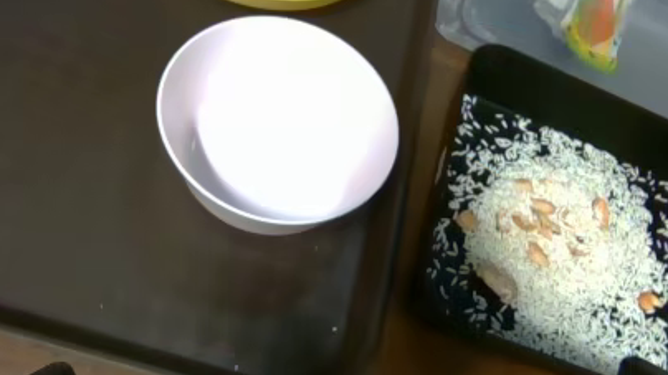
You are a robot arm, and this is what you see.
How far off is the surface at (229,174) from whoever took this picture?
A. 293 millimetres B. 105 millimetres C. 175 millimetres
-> A
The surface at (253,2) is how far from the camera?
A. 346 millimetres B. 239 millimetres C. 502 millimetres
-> A
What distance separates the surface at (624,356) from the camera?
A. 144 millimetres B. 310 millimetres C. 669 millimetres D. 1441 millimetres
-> B
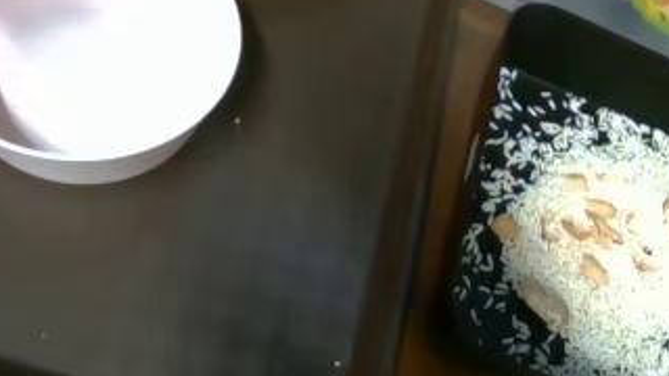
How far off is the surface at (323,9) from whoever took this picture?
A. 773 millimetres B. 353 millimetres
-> B
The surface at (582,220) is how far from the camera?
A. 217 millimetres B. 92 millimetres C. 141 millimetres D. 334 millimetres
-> D
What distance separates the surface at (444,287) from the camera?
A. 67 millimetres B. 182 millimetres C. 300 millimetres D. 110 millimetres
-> C
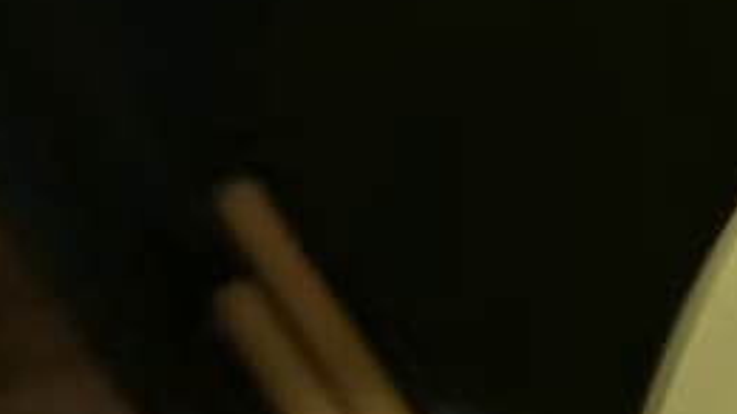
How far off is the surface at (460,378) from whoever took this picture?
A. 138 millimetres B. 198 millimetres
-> A
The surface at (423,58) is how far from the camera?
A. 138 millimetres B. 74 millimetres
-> A
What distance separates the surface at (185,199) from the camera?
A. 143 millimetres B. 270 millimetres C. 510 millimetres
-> A
